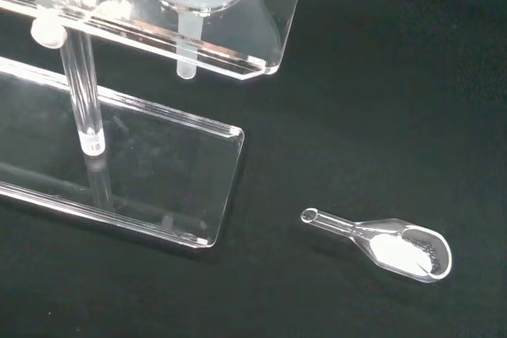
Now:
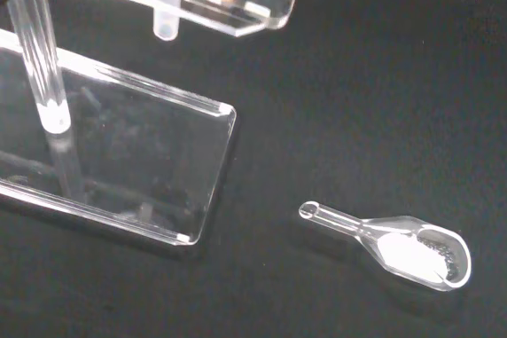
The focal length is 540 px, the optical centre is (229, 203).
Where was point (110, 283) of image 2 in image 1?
[141, 280]
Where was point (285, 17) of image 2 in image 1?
[277, 66]
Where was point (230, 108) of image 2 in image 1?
[239, 130]
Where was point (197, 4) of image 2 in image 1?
[210, 57]
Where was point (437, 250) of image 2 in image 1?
[422, 248]
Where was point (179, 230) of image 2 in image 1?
[198, 235]
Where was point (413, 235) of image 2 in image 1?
[398, 235]
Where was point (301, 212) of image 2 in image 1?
[303, 217]
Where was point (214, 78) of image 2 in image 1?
[225, 104]
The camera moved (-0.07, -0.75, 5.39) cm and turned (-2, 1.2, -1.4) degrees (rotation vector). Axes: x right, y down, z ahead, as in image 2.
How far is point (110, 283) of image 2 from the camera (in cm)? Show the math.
Match in image 1: (141, 280)
Lens distortion: small
With the camera's turn undone = (141, 280) rotated by (2, -1.2, 1.4) degrees = (128, 259)
Disparity in y = 259 - 283 = -24 px
Pixels from centre = 259 - 203 = 56 px
Depth = (focal length * move down - pixels from centre * move ahead) / disparity = (540 * (-0.75) - 56 * 5.39) / (-24) = (-405 - 301.84) / (-24) = -706.84 / (-24) = 29.5 cm
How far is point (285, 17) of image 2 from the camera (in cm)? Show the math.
Match in image 1: (277, 66)
Lens distortion: small
With the camera's turn undone = (277, 66) rotated by (2, -1.2, 1.4) degrees = (270, 47)
Disparity in y = 47 - 17 = 30 px
Pixels from centre = 47 - 203 = -156 px
Depth = (focal length * move down - pixels from centre * move ahead) / disparity = (540 * (-0.75) - (-156) * 5.39) / 30 = (-405 - (-840.84)) / 30 = 435.84 / 30 = 14.5 cm
